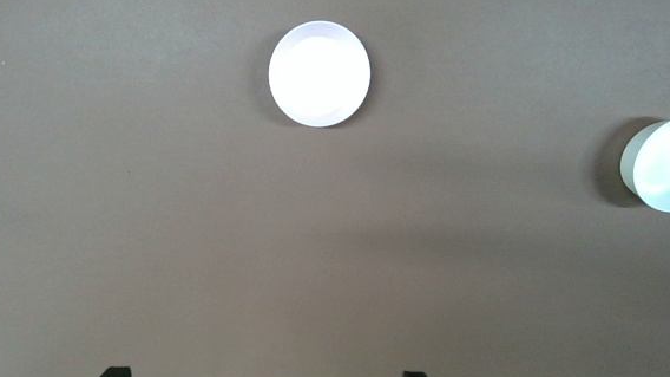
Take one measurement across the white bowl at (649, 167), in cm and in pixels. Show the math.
Actual size: about 9.3 cm
Edge pixels: (644, 128), (644, 203)
Apparent size = 203 - 128 = 75 px
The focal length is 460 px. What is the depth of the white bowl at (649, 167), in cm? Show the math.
Depth = focal length * actual size / apparent size = 460 * 9.3 / 75 = 57.0 cm
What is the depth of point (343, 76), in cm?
57.0
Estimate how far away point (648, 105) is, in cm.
57.1
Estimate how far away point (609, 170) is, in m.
0.595
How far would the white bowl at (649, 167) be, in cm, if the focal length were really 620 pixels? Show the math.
Depth = focal length * actual size / apparent size = 620 * 9.3 / 75 = 76.9 cm
